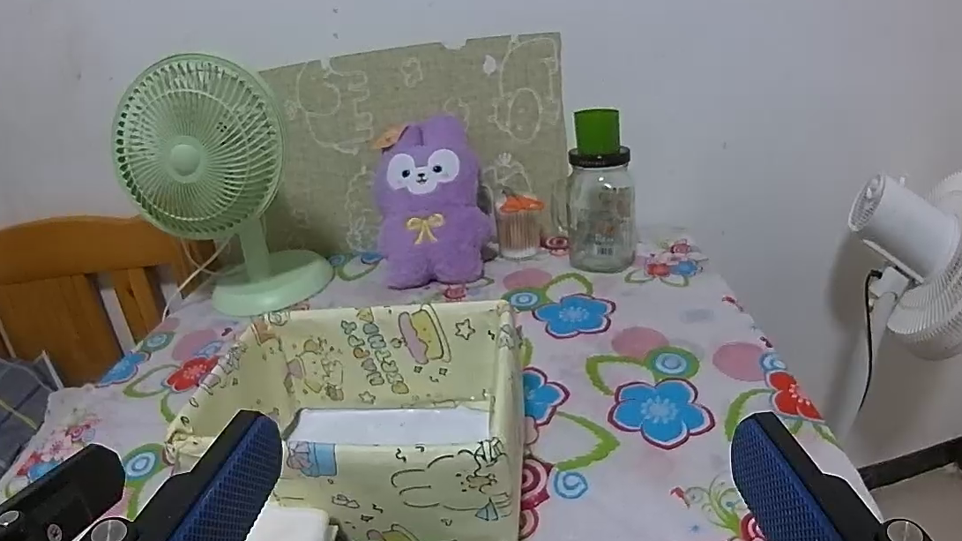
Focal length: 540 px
For a 8 cm opening, is the purple plush bunny narrow enough?
(A) Yes (B) No
Answer: B
Check which of the pale yellow cartoon-print fabric box and the purple plush bunny is farther from the camera.
(A) the purple plush bunny (B) the pale yellow cartoon-print fabric box
Answer: A
